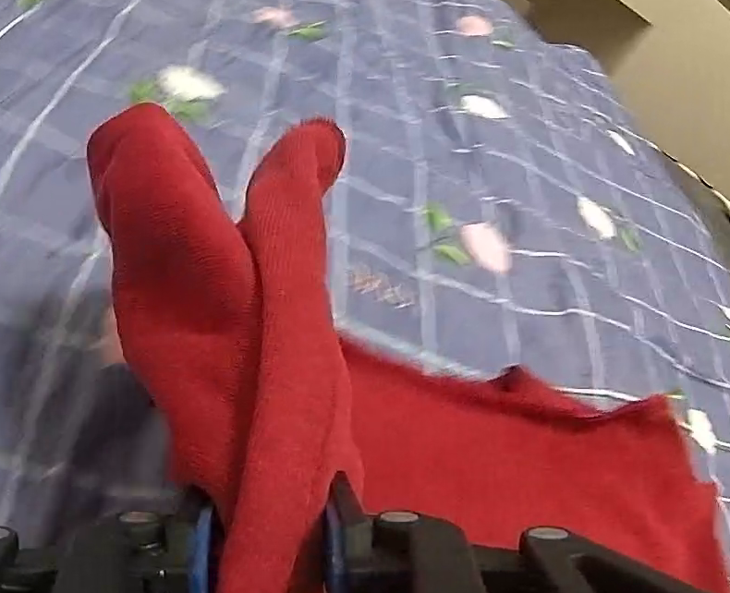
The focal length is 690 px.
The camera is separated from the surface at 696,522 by 15 in.
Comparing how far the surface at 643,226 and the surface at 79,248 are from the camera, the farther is the surface at 643,226.
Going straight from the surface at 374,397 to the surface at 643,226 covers 19 in.
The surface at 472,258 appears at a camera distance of 20 in.
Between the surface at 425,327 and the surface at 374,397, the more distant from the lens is the surface at 425,327.
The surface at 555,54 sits 38 in from the camera.
